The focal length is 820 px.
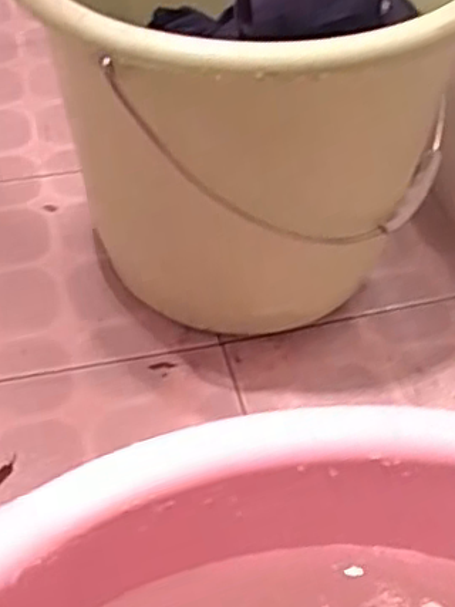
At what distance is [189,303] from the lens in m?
0.67

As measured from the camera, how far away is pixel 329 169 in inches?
21.37

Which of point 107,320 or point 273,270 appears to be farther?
point 107,320

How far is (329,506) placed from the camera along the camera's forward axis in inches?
15.89

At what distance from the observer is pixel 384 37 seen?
43.9cm

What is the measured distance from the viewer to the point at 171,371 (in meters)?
0.67

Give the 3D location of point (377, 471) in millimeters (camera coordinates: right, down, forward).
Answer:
(70, 78, 390)

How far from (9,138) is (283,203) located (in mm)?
408

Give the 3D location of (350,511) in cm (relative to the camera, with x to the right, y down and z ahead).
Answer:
(6.0, 10.2, 41.0)

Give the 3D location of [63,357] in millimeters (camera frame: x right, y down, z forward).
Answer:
(-135, 44, 667)

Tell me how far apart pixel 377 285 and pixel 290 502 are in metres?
0.37

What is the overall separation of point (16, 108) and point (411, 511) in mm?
640

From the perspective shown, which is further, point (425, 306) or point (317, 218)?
point (425, 306)

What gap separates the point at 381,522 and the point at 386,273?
352 millimetres

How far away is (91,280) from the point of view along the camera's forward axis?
0.72 m

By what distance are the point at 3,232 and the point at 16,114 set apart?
18.0 cm

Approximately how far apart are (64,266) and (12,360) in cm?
11.2

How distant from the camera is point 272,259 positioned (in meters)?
0.59

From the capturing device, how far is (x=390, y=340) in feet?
2.26

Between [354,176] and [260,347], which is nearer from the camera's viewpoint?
[354,176]

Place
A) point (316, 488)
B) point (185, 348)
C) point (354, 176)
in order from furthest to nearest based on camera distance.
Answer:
point (185, 348) → point (354, 176) → point (316, 488)

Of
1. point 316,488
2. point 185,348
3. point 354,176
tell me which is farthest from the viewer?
point 185,348

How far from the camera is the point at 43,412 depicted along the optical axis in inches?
25.08
